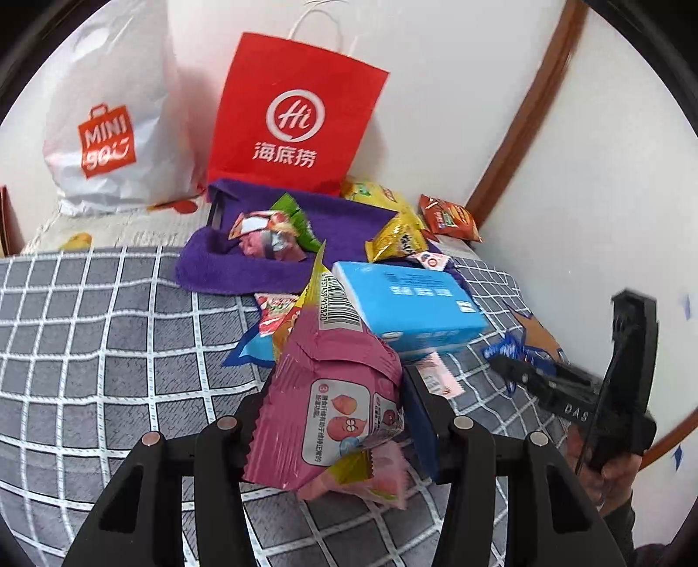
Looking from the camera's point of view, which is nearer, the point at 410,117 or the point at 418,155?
the point at 410,117

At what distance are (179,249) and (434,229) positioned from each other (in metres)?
0.526

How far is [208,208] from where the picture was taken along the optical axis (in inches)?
13.69

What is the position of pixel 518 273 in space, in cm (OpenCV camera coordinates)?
(46.7, -8.0, 60.9)

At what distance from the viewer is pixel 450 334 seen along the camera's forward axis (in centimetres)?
24.1

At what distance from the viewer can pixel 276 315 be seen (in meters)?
0.215

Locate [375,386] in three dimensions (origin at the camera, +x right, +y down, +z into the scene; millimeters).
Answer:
(11, 29, 89)

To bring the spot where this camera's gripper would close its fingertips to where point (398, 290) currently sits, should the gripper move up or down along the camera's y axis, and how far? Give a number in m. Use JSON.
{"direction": "up", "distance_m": 0.046}

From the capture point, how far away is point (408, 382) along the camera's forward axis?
9.8cm

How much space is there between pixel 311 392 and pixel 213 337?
15.3 centimetres

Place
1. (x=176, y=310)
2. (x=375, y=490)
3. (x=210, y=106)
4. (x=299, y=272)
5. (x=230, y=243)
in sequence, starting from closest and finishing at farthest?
(x=375, y=490)
(x=176, y=310)
(x=299, y=272)
(x=230, y=243)
(x=210, y=106)

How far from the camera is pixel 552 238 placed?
1.667 feet

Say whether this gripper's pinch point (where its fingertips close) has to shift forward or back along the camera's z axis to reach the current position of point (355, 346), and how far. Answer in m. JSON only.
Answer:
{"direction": "back", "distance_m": 0.034}

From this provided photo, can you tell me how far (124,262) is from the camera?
0.203 metres

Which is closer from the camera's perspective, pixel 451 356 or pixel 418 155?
pixel 451 356

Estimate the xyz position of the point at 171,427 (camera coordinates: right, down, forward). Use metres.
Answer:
(-0.113, 0.082, 0.136)

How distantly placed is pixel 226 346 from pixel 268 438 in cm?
14.8

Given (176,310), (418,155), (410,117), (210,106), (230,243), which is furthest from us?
(418,155)

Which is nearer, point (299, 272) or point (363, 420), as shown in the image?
point (363, 420)

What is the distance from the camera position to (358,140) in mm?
369

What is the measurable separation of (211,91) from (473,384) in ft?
1.887

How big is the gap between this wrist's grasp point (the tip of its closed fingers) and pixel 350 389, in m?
0.047

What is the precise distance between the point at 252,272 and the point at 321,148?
255 mm

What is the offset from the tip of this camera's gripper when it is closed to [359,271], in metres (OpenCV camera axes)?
(0.014, -0.063, 0.105)

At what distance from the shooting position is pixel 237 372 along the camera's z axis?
0.187 meters

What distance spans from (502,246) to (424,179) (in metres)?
0.290

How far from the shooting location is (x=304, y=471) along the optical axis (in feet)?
0.210
